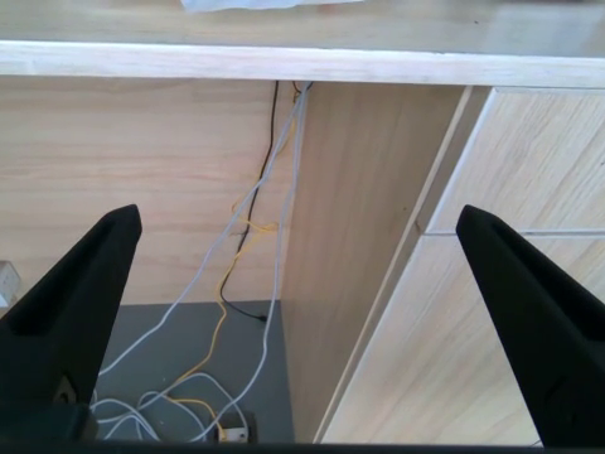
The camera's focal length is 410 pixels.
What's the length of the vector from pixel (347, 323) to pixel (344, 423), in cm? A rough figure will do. Just about 20 centimeters.
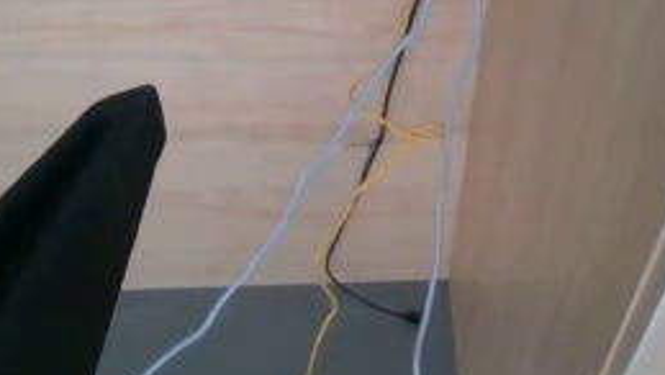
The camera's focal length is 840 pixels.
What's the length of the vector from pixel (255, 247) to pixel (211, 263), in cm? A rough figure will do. Just about 7 centimeters.
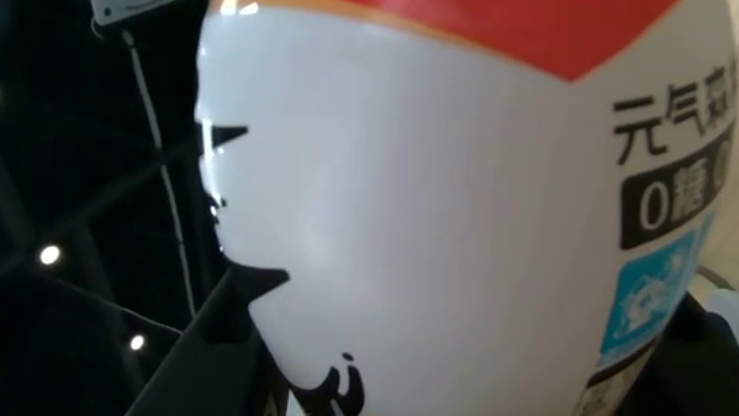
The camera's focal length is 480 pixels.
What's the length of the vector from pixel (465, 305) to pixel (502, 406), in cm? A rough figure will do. Just about 2 centimeters.
